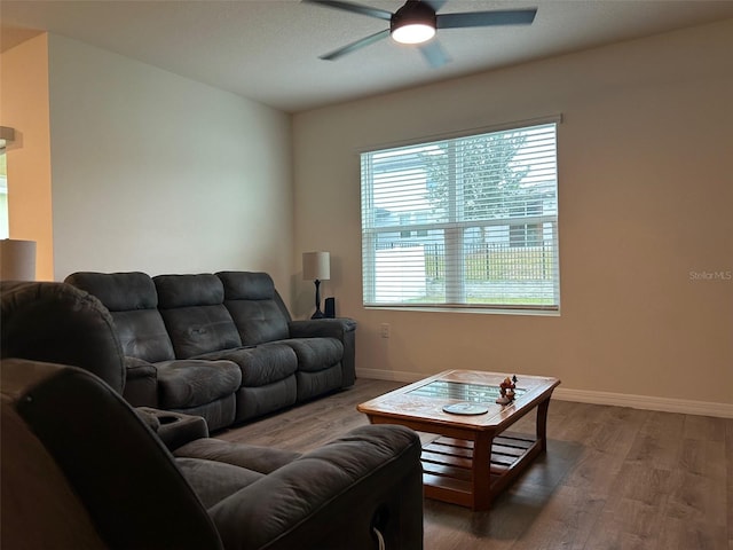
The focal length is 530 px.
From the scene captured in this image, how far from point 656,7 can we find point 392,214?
2.59 m

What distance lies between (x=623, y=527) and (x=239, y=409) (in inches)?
92.0

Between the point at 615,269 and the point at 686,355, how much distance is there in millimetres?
758

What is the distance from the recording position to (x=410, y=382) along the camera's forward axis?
15.8 ft

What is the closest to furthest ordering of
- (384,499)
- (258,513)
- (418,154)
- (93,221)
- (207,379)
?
(258,513) < (384,499) < (207,379) < (93,221) < (418,154)

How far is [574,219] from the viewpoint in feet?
13.5

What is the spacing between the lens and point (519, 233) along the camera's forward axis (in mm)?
4355

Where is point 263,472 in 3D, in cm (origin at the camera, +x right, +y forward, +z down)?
(-31, 161, 61)

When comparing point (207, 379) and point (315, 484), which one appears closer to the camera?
point (315, 484)

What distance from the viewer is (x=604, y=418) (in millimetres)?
3555

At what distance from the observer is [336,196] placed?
210 inches

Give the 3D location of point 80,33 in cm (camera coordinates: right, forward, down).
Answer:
(-197, 362, -166)

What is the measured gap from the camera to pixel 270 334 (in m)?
4.51

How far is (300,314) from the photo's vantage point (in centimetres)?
559

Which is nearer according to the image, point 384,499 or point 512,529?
point 384,499

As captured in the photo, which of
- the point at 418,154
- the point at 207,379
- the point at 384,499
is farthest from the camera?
the point at 418,154

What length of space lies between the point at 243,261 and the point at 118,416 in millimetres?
4374

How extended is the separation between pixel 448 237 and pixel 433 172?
2.02 feet

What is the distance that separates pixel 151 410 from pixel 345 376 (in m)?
2.53

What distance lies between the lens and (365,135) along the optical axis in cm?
512

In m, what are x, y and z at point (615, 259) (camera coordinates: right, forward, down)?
(1.87, 3.94, -0.12)

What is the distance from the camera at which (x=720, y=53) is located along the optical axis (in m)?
3.60
